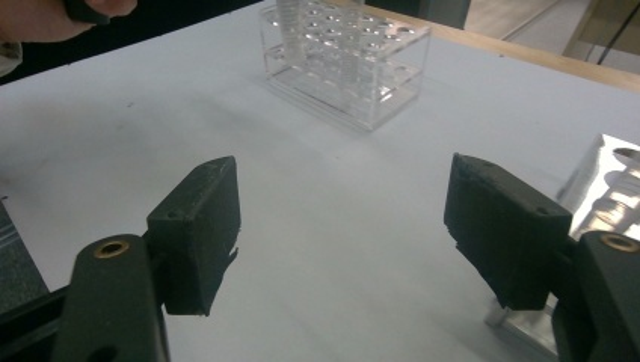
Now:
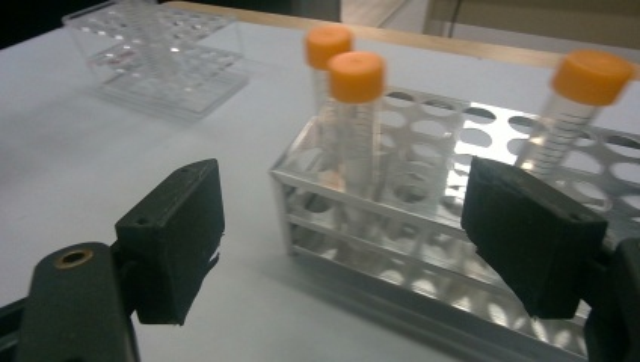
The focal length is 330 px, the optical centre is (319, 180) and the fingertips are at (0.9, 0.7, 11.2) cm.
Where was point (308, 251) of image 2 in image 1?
[516, 325]
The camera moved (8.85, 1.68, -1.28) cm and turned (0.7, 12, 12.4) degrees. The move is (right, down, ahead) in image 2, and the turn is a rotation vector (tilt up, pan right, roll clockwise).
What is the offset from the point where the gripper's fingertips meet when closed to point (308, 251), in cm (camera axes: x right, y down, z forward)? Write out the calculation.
Same point in image 1: (516, 325)
Lens distortion: small
Corrected for the turn = (516, 325) rotated by (-0.7, -12, -12.4) degrees = (456, 281)
Disparity in x = 456 − 308 = 148 px
Pixels from centre = 456 − 319 = 137 px
Depth = (focal length × move right − pixels from centre × move ahead) ÷ disparity = (330 × 8.85 − 137 × (-1.28)) ÷ 148 = (2920.5 − (-175.36)) ÷ 148 = 3095.86 ÷ 148 = 20.9 cm
Right of the camera = (x − centre x) × depth ÷ focal length = (308 − 319) × 20.9 ÷ 330 = -0.7 cm
Down from the camera = (y − centre y) × depth ÷ focal length = (251 − 180) × 20.9 ÷ 330 = 4.5 cm
From the fingertips = (right, down, depth) − fingertips = (-0.7, 4.5, 20.9) − (0.9, 0.7, 11.2) = (-1.6, 3.8, 9.7) cm
Between the fingers? no
